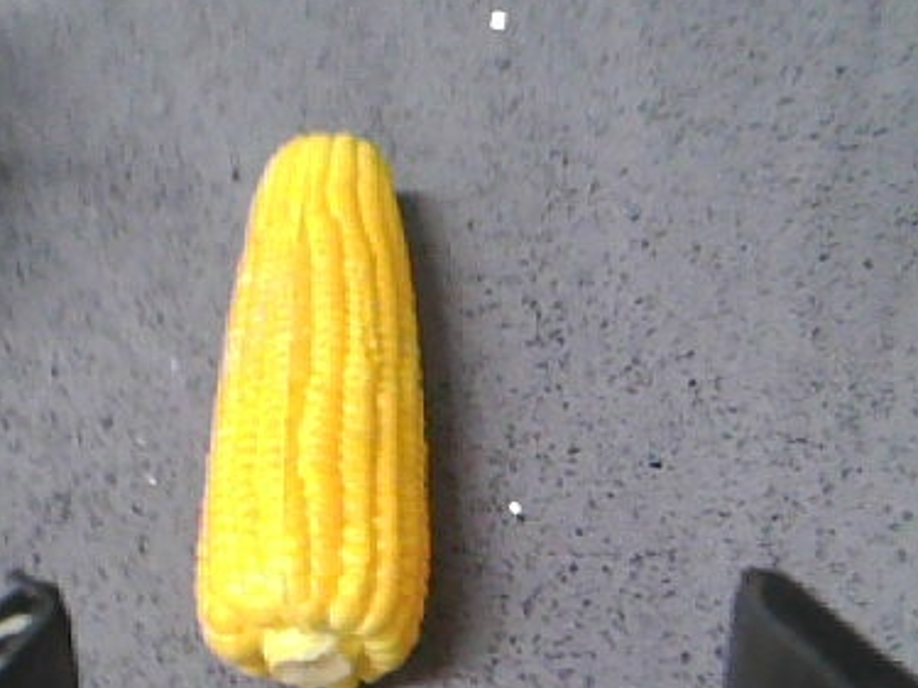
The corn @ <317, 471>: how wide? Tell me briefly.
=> Looks like 1.9 inches.
